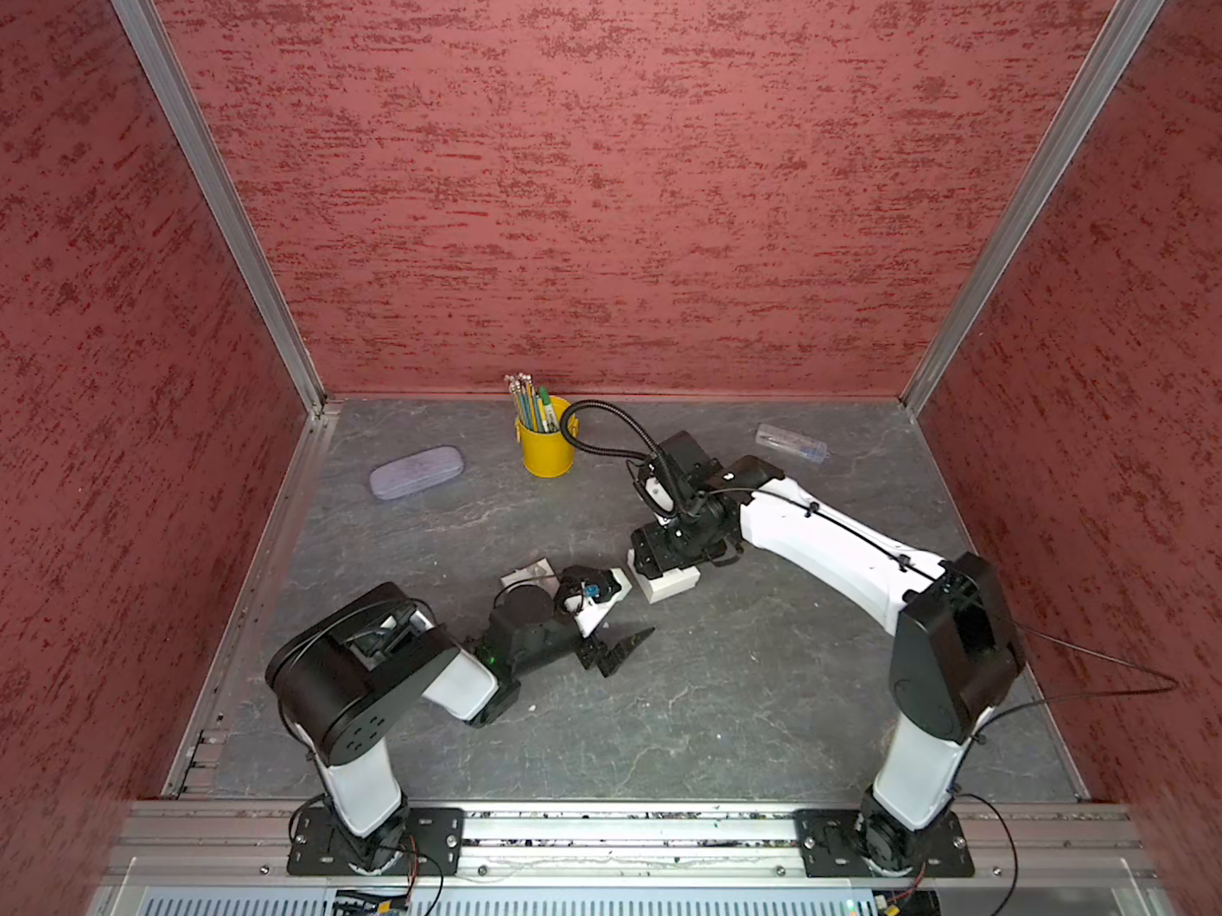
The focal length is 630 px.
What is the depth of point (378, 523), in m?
1.055
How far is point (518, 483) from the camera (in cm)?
110.8
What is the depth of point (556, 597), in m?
0.844
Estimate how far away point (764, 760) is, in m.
0.824
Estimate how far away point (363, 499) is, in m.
1.082
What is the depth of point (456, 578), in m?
0.993
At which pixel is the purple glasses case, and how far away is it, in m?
(414, 471), 1.074 m
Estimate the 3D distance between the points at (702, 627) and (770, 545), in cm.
36.7
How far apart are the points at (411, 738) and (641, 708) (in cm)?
31.2
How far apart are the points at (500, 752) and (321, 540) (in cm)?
46.1
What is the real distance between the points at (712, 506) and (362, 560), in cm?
62.4
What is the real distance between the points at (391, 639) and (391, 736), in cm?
36.5
